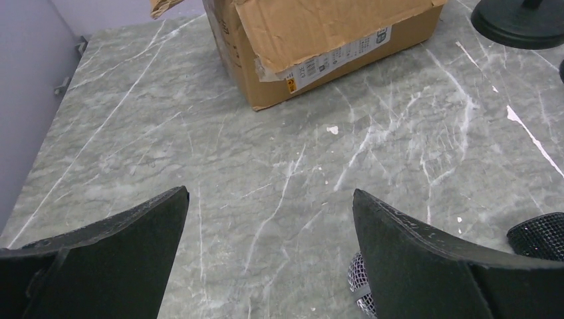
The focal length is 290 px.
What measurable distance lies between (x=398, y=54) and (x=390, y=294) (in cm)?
32.5

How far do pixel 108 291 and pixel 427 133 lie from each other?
0.936 ft

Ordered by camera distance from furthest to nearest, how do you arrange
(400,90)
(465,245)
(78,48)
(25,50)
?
(78,48), (25,50), (400,90), (465,245)

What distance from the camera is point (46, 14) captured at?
410mm

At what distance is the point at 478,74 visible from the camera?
319 mm

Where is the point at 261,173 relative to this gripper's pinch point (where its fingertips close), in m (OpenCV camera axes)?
(-0.012, -0.006, 0.125)

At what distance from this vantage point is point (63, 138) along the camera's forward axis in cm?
32.5

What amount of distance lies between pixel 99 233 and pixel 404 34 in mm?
350

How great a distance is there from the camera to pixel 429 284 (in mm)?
72

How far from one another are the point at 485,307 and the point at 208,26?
1.511ft

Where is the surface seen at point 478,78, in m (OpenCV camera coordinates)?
(0.219, -0.093, 0.316)

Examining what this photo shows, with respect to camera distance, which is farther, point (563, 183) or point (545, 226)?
point (563, 183)

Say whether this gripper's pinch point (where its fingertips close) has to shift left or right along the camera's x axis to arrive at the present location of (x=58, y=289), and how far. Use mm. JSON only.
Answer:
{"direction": "left", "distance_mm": 44}

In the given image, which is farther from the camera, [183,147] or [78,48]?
[78,48]

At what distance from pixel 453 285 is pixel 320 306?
164mm

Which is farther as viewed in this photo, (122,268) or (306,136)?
(306,136)

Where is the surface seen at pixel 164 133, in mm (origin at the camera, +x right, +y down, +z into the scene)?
(-128, -30, 313)

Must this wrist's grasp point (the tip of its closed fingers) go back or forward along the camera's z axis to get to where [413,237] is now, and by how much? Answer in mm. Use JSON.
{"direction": "back", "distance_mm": 65}

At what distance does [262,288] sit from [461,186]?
0.620ft

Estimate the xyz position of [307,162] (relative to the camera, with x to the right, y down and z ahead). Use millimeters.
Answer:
(25, 1, 275)

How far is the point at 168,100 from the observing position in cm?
34.3

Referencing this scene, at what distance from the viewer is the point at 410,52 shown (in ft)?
1.148

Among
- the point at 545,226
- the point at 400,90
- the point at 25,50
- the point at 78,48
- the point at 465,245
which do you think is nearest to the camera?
the point at 465,245

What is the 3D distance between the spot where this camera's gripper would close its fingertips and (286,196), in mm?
110

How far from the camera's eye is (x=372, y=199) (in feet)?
0.401

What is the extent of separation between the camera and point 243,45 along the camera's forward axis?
9.87 inches

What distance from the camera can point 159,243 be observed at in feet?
0.378
